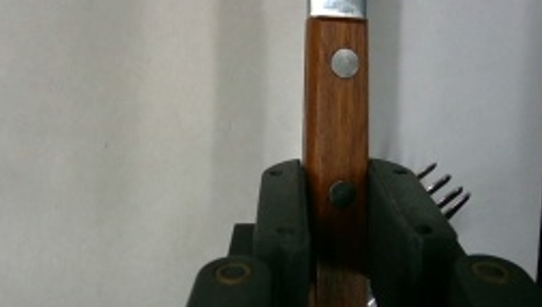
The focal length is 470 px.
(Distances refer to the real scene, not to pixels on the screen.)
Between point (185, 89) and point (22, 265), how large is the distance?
0.264 feet

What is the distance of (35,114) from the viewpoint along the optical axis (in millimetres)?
157

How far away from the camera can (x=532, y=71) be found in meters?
0.145

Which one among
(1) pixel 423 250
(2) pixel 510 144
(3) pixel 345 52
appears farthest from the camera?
(2) pixel 510 144

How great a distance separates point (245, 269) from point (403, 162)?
9.6 cm

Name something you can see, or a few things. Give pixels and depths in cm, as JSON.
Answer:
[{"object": "handle", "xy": [337, 114], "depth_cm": 8.6}]

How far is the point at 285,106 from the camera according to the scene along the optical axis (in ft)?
0.494

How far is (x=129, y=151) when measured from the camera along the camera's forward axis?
0.155 m

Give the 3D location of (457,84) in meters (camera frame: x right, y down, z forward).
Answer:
(0.060, -0.022, 0.146)

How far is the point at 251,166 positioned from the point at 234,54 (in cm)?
3.7

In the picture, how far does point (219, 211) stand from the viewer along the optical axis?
0.500ft

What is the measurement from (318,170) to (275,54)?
2.89 inches

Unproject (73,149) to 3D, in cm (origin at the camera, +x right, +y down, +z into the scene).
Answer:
(-6.5, -0.1, 15.6)

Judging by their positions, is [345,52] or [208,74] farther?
[208,74]

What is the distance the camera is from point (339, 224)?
0.284 feet

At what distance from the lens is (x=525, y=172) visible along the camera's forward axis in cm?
14.5

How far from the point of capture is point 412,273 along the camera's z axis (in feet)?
0.203

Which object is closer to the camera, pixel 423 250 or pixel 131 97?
pixel 423 250
